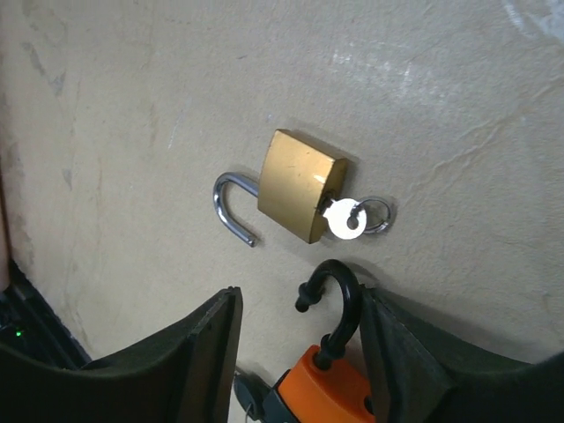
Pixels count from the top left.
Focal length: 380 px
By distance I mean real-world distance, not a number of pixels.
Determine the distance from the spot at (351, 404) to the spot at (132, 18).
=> 22.1 cm
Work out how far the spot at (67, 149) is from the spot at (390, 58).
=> 27.0 cm
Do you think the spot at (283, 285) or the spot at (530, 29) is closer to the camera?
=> the spot at (530, 29)
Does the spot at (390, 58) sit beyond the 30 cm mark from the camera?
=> no
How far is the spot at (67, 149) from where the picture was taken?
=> 30.6 cm
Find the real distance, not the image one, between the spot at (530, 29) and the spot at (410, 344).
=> 9.0 cm
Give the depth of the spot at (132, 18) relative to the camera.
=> 21.4 cm
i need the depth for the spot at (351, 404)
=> 14.7 cm
